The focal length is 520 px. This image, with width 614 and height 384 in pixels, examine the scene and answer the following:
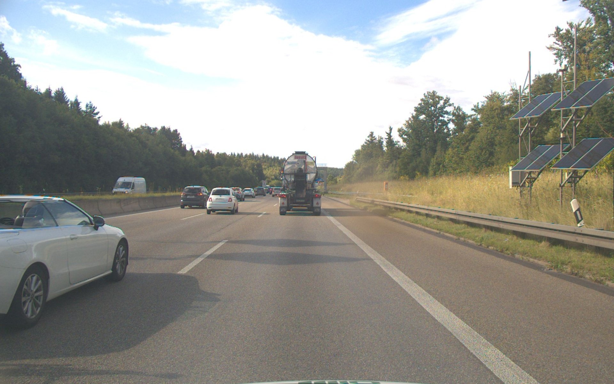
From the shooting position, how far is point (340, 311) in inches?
250

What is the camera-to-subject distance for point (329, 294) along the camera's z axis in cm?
746

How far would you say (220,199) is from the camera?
29266mm

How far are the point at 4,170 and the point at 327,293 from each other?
192 feet

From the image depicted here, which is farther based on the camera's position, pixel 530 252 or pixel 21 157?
pixel 21 157

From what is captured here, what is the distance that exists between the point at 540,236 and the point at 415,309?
8314 millimetres

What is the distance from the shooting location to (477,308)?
6637mm

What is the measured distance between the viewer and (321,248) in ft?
43.7

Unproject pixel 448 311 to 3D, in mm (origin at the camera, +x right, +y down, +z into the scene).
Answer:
(1705, 1458, 6447)

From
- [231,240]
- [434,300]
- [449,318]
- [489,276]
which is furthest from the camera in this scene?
[231,240]

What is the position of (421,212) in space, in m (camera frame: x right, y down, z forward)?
(5.62, 1.17, 26.54)

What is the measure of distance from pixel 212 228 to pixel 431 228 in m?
8.42

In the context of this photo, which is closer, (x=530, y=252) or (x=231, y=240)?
(x=530, y=252)

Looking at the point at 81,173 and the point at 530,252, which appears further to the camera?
the point at 81,173

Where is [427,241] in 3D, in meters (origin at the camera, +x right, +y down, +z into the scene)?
(3.41, 1.49, 15.27)

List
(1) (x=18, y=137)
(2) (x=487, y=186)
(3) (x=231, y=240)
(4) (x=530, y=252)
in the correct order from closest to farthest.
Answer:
(4) (x=530, y=252) → (3) (x=231, y=240) → (2) (x=487, y=186) → (1) (x=18, y=137)

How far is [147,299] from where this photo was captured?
23.7 ft

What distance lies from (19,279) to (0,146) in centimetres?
5788

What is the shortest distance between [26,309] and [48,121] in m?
70.3

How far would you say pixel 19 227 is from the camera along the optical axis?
5.63 meters

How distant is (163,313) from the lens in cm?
628

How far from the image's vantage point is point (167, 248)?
13.2 m

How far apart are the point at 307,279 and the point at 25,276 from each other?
4.41 meters
